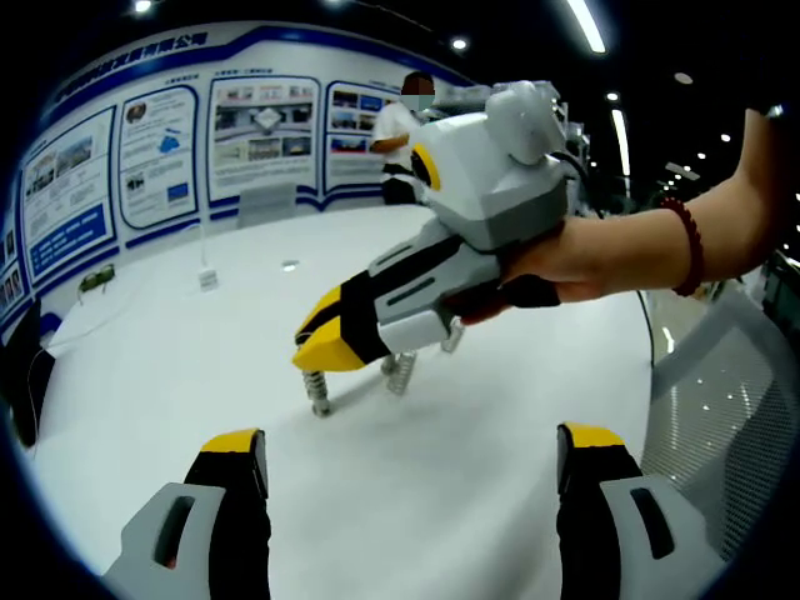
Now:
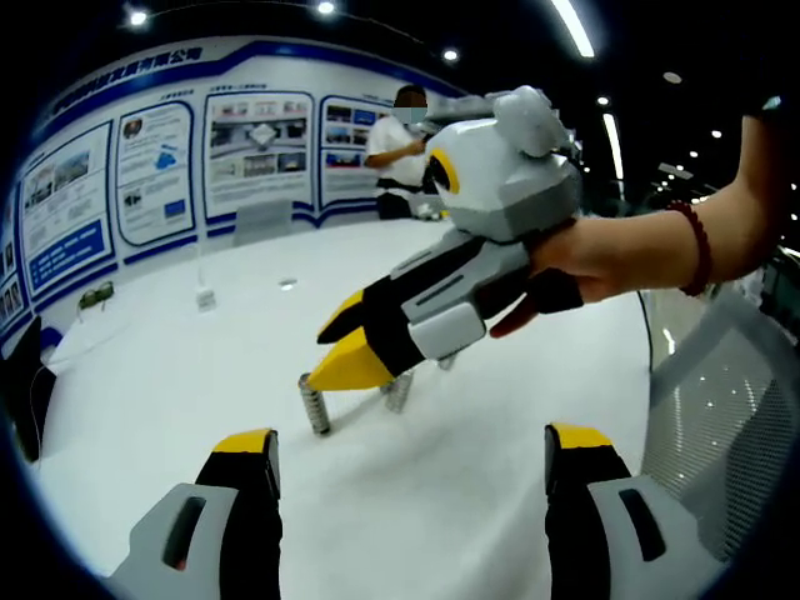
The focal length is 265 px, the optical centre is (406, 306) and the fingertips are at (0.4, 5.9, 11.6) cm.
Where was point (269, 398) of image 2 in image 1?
[266, 381]
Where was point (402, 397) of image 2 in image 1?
[404, 378]
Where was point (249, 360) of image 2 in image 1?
[249, 341]
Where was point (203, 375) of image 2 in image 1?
[202, 356]
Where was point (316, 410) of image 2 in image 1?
[317, 391]
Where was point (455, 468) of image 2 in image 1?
[454, 452]
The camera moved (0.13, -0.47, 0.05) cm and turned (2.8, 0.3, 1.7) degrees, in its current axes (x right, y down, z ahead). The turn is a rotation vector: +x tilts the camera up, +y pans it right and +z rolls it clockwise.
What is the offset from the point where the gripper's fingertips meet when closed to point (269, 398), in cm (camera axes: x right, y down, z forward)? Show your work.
In image 1: (266, 381)
Lens distortion: too large to triangulate
Estimated depth ~ 21.9 cm
Right of the camera ~ -13.2 cm
Down from the camera ~ 8.8 cm
From the fingertips = (right, down, depth) - fingertips = (-13.2, 8.8, 21.9) - (0.4, 5.9, 11.6) = (-13.6, 2.9, 10.3) cm
Is that point where the fingertips would close? no
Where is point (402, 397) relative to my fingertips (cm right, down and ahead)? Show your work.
In image 1: (404, 378)
Lens distortion: small
With the camera's turn undone = (404, 378) rotated by (-2.8, -0.3, -1.7) degrees = (405, 392)
Shift in y = 392 - 397 = -5 px, too small to triangulate
Estimated depth ~ 22.6 cm
Right of the camera ~ -0.4 cm
Down from the camera ~ 8.1 cm
From the fingertips = (right, down, depth) - fingertips = (-0.4, 8.1, 22.6) - (0.4, 5.9, 11.6) = (-0.8, 2.2, 11.0) cm
Is that point where the fingertips would close? no
